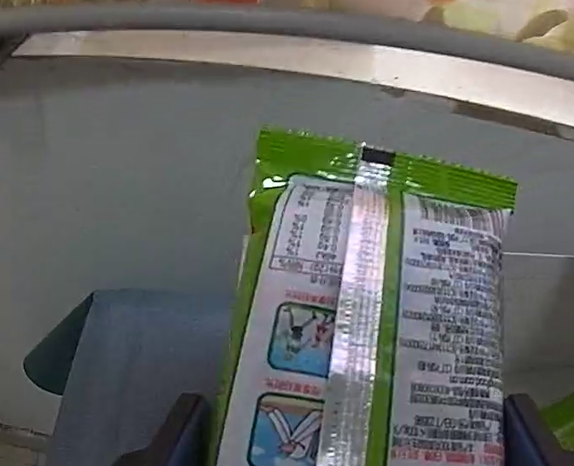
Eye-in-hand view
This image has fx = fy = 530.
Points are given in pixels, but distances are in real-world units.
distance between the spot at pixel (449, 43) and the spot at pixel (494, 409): 26.3 centimetres
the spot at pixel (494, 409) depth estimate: 10.2 centimetres
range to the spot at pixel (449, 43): 30.4 centimetres
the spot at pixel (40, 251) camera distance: 47.2 centimetres
